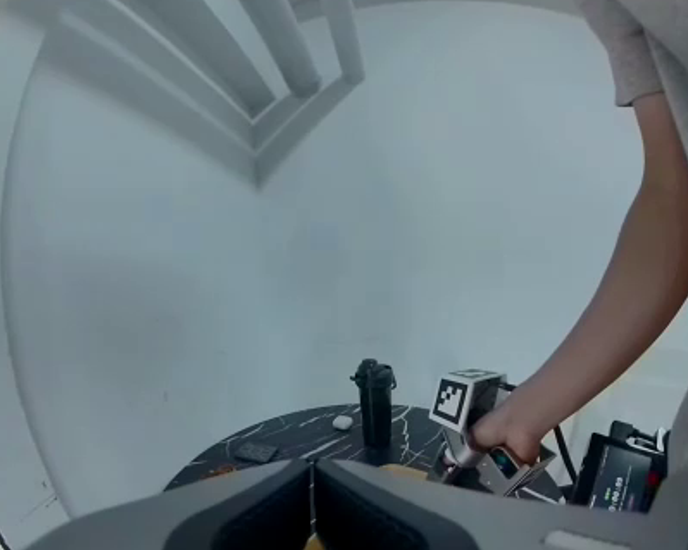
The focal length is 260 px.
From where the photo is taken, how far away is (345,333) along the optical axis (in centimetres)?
100.3

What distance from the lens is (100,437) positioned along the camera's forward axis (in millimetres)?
275

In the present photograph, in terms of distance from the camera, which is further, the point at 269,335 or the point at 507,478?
the point at 269,335

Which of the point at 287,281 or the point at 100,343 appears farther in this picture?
the point at 287,281

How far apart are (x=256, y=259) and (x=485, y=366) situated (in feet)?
3.218

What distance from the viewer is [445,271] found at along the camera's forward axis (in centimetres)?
95.3

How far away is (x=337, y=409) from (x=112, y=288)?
70.3 cm

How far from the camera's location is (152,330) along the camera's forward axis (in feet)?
1.513

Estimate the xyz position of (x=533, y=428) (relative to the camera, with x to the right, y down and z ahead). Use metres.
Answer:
(0.211, 0.152, 0.221)

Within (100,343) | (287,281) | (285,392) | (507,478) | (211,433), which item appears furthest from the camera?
(287,281)

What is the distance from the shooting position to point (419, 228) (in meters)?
0.976

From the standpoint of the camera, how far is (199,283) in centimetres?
64.3

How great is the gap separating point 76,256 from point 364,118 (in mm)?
1061

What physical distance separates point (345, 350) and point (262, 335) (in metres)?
0.332

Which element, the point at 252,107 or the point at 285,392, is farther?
the point at 252,107

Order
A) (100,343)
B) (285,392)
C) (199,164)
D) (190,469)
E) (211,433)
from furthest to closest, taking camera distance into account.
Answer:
(285,392) > (199,164) > (211,433) > (190,469) > (100,343)

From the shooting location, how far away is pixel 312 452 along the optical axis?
525 mm

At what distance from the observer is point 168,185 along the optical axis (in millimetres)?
571

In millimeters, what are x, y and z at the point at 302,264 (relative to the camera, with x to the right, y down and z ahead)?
(-164, -44, 1041)

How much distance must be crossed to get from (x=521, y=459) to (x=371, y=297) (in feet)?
2.601

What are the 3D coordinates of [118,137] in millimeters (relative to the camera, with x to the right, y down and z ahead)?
(-461, -325, 423)

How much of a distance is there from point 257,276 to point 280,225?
236 mm

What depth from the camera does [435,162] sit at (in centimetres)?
97.4
